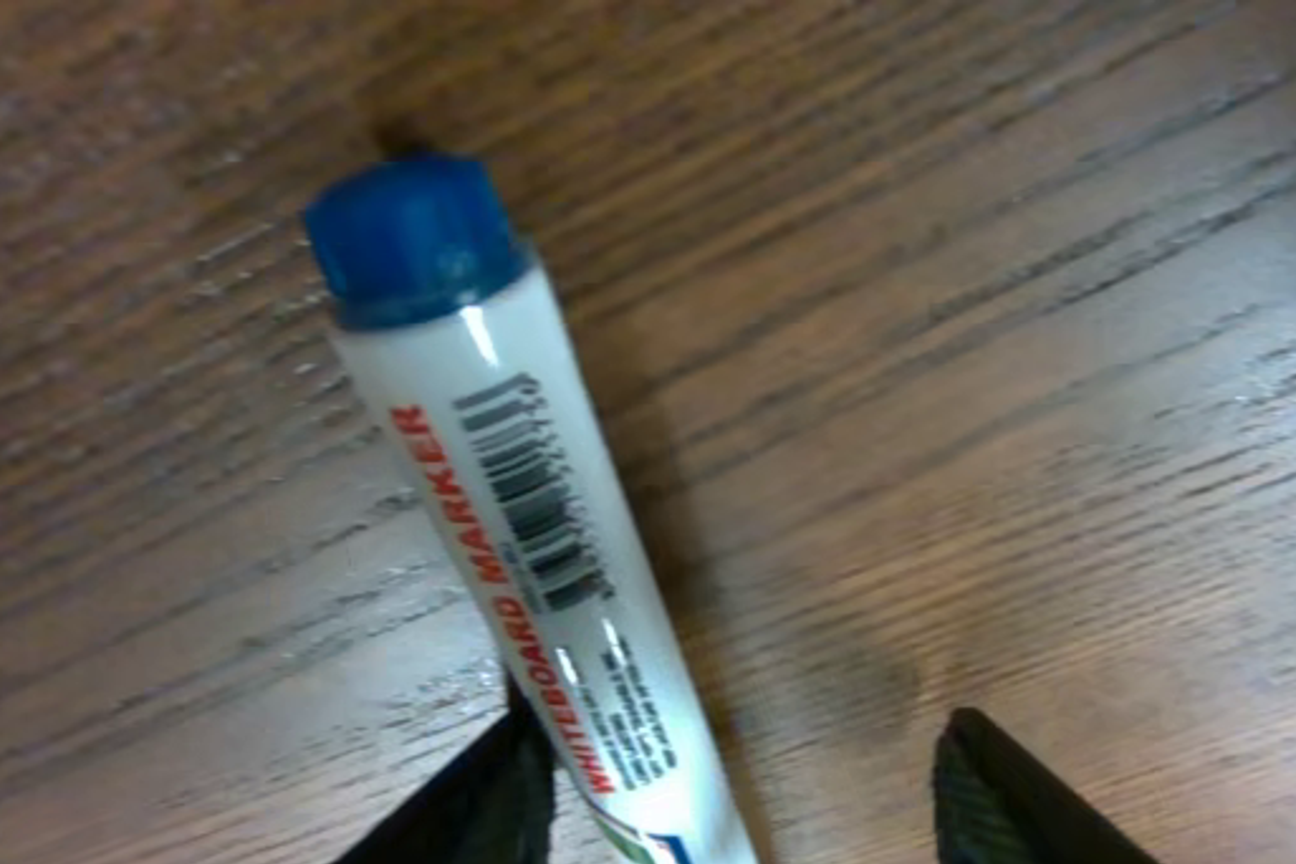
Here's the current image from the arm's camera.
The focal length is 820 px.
From the viewpoint of this photo, the blue cap seen at <402, 233> is 0.05 m away.
